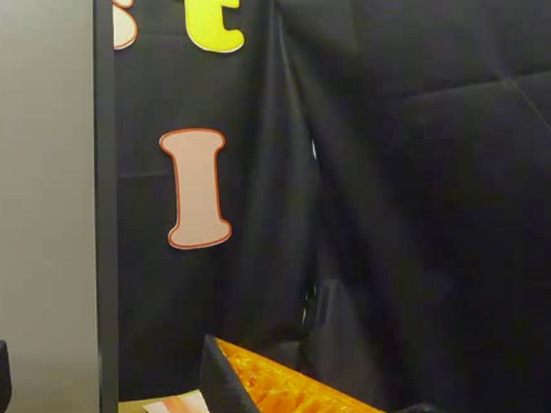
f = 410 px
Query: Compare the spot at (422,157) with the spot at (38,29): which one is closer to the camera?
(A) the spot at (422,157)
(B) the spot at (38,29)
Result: (B) the spot at (38,29)
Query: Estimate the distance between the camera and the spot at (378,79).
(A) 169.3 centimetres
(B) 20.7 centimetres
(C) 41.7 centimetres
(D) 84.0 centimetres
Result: (D) 84.0 centimetres
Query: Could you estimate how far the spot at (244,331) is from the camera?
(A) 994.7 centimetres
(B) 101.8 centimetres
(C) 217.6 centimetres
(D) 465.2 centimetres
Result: (B) 101.8 centimetres
